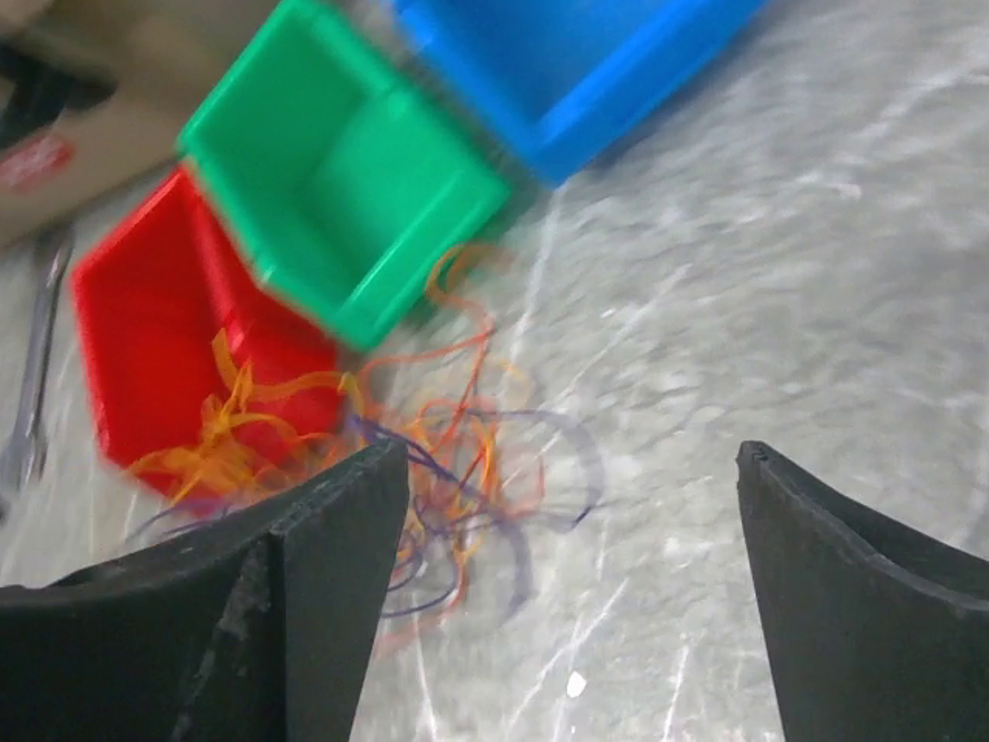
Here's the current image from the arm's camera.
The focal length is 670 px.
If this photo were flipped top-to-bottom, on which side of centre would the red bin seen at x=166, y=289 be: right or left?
Left.
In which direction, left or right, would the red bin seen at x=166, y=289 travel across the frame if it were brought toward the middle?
Right.
